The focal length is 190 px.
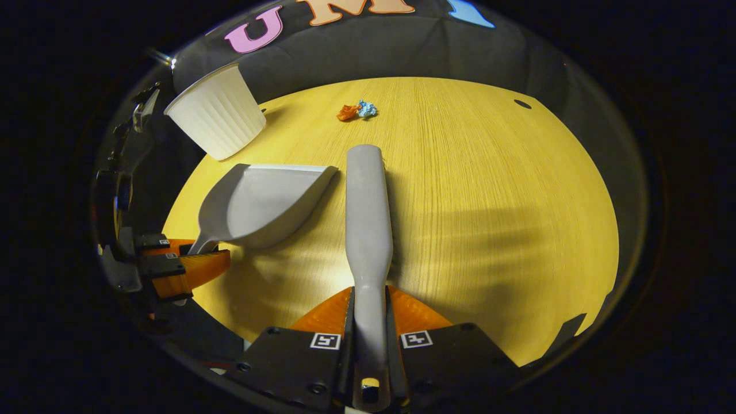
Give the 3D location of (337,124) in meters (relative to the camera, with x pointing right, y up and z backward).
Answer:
(-0.060, 0.189, -0.312)

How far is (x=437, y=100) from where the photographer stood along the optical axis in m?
0.321

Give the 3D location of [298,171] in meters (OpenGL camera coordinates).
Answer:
(-0.103, 0.067, -0.249)

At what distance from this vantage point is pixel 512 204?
0.170 meters

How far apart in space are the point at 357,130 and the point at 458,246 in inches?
10.11

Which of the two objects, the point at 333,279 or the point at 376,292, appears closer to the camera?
the point at 376,292

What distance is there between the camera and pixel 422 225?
0.589ft

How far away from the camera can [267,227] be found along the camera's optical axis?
162mm

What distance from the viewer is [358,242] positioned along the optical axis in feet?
0.416

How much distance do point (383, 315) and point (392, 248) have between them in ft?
0.179

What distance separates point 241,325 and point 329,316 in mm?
173

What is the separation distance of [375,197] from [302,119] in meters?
0.359

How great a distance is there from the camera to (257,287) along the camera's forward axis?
17.1 cm

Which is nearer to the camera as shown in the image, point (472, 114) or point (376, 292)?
point (376, 292)

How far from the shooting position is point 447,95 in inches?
13.16

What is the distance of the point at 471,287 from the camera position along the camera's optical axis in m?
0.138

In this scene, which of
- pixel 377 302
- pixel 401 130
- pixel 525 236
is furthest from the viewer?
pixel 401 130

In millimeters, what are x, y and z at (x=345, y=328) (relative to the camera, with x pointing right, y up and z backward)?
(-13, -73, -83)

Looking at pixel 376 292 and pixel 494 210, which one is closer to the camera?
pixel 376 292

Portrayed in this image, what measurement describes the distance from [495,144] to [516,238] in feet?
0.571

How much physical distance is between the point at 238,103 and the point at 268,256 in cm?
41.6

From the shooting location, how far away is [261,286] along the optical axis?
171mm

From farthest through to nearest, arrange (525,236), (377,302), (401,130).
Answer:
(401,130) → (525,236) → (377,302)
